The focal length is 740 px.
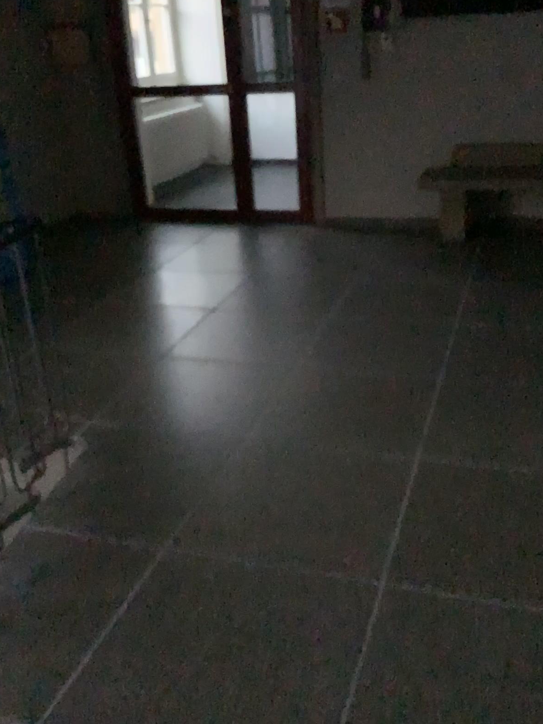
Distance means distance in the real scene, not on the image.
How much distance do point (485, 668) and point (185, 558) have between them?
0.92m

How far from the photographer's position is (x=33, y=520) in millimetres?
2536

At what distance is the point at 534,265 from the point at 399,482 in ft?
8.15

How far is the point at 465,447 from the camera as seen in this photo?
2739 millimetres

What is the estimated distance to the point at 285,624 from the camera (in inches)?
79.2

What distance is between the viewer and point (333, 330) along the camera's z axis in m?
3.83

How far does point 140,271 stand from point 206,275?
0.49 m

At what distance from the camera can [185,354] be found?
12.1 ft

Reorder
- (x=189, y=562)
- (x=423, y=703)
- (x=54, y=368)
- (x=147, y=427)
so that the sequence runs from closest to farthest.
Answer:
(x=423, y=703), (x=189, y=562), (x=147, y=427), (x=54, y=368)

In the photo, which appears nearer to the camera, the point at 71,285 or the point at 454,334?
the point at 454,334

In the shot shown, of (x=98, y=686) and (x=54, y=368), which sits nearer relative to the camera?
(x=98, y=686)

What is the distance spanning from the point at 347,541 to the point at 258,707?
0.64 meters

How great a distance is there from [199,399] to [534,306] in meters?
1.93

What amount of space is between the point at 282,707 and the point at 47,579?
2.80 feet

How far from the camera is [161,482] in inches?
106

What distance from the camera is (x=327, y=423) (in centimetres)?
298

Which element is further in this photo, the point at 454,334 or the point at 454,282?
the point at 454,282

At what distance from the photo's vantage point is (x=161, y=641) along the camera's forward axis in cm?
199

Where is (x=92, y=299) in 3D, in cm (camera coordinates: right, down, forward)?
(-109, -38, 454)

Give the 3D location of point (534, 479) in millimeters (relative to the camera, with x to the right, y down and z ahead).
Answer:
(887, 395, 2522)

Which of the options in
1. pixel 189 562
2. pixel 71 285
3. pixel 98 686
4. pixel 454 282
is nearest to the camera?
pixel 98 686

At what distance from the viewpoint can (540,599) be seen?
6.62ft

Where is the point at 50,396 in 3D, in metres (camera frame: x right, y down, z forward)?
(-0.99, 0.15, 3.36)
